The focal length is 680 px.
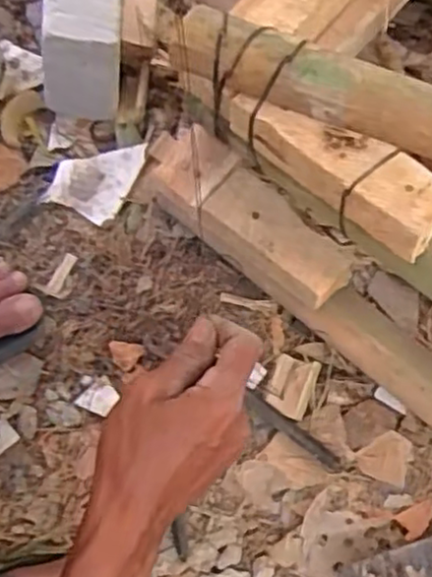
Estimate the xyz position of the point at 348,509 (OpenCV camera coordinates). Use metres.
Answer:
(0.123, 0.207, 0.600)

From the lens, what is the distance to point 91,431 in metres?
0.661

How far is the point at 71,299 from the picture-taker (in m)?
0.704

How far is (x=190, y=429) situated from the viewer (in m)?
0.395

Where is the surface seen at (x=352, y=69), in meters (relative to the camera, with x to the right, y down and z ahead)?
(0.105, -0.159, 0.536)

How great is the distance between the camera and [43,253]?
72.4cm

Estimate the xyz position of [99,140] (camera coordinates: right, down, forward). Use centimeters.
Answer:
(-11.7, -14.6, 77.1)

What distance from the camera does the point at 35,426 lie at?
0.671 meters

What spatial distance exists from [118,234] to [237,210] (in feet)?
0.477

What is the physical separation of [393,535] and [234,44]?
432 millimetres

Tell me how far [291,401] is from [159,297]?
0.168 m

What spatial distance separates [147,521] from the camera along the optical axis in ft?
1.260

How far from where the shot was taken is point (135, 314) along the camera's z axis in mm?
693

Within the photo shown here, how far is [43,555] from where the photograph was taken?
61.3 cm

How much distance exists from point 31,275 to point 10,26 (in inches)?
11.62

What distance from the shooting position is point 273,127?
0.547 metres

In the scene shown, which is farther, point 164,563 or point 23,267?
point 23,267

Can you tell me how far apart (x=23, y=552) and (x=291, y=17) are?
0.520m

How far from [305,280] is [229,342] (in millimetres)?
194

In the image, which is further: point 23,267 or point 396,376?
point 23,267
